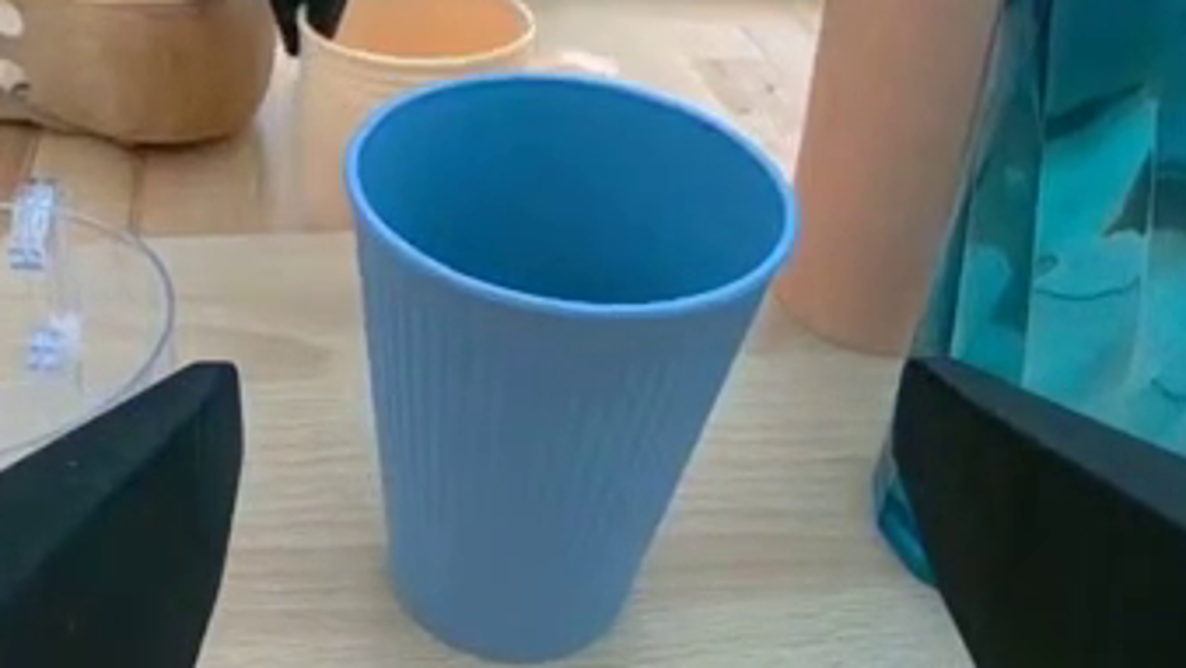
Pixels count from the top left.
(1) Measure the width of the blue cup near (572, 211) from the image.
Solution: approximately 3 inches
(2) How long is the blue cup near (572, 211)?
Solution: approximately 5 inches
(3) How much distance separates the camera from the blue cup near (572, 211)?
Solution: approximately 10 inches
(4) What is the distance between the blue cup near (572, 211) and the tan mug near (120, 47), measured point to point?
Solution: approximately 11 inches
